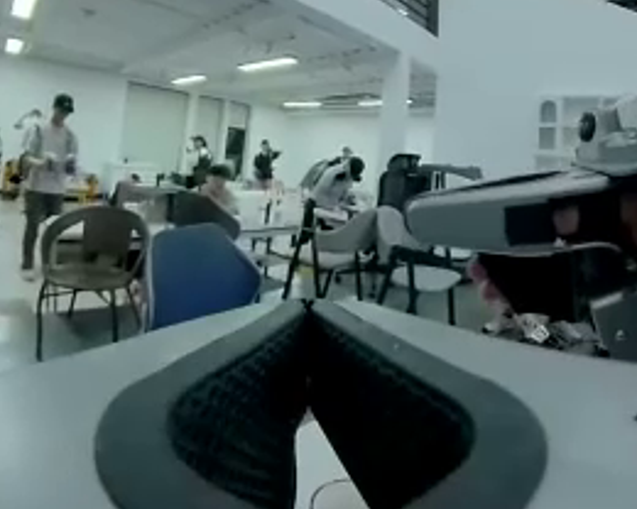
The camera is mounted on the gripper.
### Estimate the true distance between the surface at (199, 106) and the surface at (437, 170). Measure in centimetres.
About 546.8 cm apart.

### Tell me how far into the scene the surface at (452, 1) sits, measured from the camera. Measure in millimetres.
About 4500 mm from the camera.

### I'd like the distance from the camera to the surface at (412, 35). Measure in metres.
Maybe 4.313 m.

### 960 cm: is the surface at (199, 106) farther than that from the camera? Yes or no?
No

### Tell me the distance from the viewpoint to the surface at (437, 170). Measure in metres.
Roughly 3.802 m from the viewpoint.

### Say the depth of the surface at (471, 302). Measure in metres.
I'd say 3.599 m.

